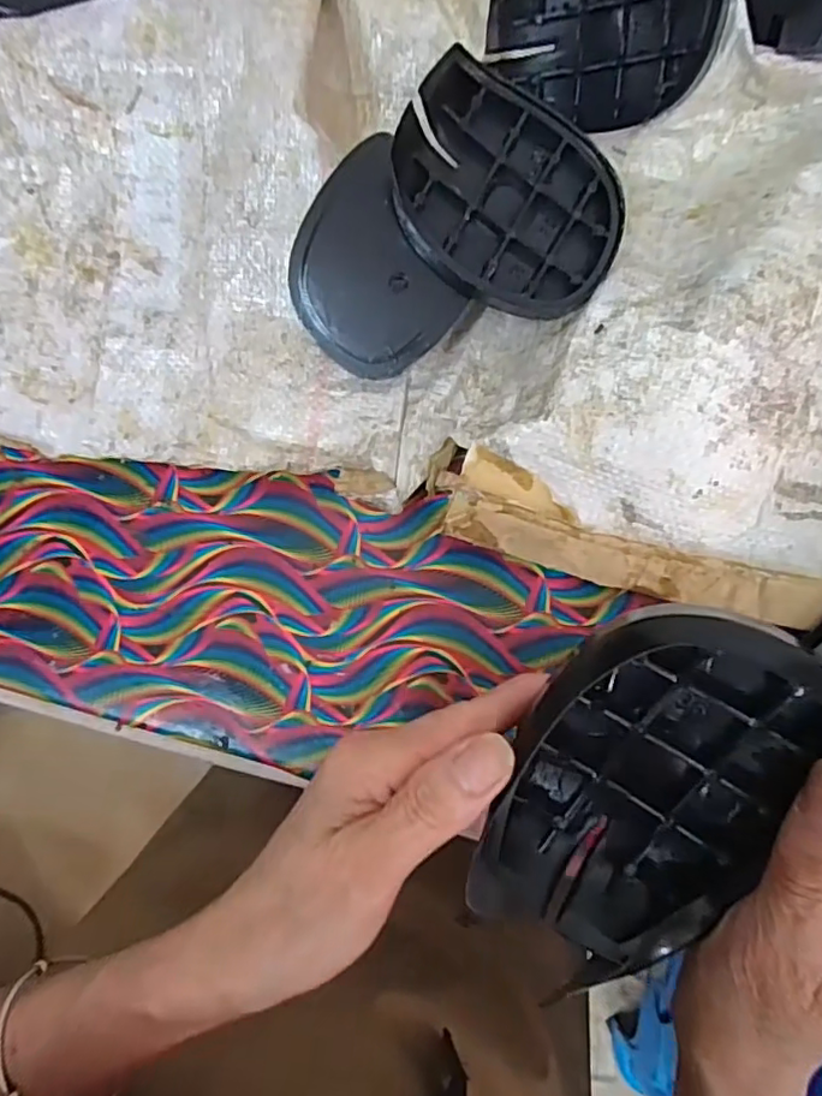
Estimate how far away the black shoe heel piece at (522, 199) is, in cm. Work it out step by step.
Endpoints: (400, 121), (609, 270)
Physical span ~ 12.3 cm
Apparent span = sqrt((609 - 400)**2 + (270 - 121)**2) = 257 px
Focal length ~ 670 px
Distance = focal length * physical span / apparent span = 670 * 12.3 / 257 = 32.1 cm
